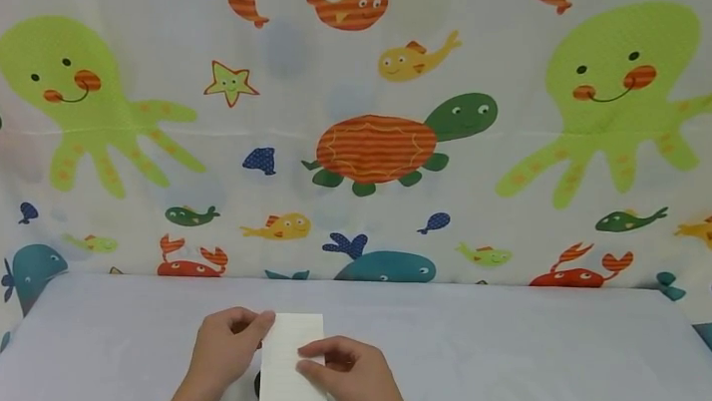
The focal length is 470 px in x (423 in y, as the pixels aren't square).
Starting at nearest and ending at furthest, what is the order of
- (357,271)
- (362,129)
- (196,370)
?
(196,370) → (362,129) → (357,271)

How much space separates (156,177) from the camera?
63.1 centimetres

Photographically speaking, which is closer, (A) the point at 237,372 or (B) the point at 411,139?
(A) the point at 237,372

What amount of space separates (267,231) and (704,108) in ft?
1.793

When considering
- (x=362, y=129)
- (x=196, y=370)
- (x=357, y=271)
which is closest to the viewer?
(x=196, y=370)

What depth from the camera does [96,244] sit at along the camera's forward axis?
2.320 feet

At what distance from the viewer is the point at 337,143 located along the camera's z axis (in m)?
0.611

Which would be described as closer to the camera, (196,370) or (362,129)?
(196,370)

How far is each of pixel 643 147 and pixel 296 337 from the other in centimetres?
48.3

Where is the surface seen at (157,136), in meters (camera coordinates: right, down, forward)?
(-0.262, -0.096, 0.594)

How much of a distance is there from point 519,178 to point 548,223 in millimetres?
102

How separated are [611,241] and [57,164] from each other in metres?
0.799

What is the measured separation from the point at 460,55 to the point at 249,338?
1.328 feet

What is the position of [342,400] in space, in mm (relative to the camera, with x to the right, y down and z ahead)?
(-12, 216, 441)

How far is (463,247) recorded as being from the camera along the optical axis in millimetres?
738

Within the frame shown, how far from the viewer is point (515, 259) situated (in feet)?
2.469

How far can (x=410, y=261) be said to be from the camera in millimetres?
760

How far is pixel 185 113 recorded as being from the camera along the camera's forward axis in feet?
1.867

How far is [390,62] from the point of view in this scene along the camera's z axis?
0.547 m

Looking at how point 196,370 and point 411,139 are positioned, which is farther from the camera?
point 411,139

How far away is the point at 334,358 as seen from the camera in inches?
19.76

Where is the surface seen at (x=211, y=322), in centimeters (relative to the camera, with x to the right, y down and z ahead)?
(-15.8, 14.9, 48.6)

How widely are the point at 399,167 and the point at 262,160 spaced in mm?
179
